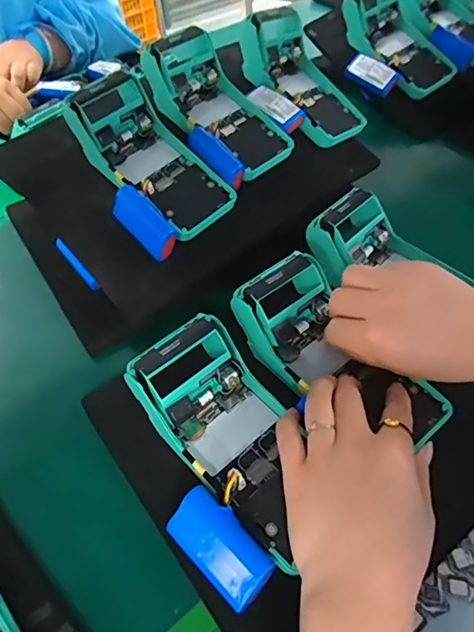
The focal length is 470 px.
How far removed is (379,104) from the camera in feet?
2.18

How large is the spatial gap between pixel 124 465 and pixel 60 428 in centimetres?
6.3

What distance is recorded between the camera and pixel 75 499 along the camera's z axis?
33.4 cm

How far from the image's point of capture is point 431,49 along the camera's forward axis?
658 mm

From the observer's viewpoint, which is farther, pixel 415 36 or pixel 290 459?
pixel 415 36

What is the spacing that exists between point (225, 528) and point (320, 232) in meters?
0.25

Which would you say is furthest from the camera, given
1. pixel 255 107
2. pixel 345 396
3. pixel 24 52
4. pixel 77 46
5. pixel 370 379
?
pixel 77 46

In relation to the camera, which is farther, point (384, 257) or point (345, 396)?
point (384, 257)

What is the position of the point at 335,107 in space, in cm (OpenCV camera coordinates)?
(11.7, -24.7, 55.8)

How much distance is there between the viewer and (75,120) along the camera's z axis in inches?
17.22

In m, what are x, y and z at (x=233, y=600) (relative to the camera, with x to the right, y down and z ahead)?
(-0.002, 0.163, 0.274)

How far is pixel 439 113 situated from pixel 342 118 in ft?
0.73

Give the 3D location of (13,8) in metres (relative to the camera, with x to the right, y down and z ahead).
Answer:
(-0.334, -0.459, 0.704)

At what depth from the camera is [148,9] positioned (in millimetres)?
1916

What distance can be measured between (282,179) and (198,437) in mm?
297

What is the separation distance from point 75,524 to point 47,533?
0.02m

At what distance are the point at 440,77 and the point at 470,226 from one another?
0.26 metres

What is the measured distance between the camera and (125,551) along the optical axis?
31.1cm

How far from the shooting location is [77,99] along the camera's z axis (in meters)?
0.43

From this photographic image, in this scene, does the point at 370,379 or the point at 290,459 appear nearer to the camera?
the point at 290,459

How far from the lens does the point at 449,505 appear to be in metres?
0.32

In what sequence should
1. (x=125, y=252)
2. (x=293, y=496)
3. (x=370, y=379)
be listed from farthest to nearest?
(x=125, y=252) > (x=370, y=379) > (x=293, y=496)

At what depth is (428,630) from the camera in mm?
289
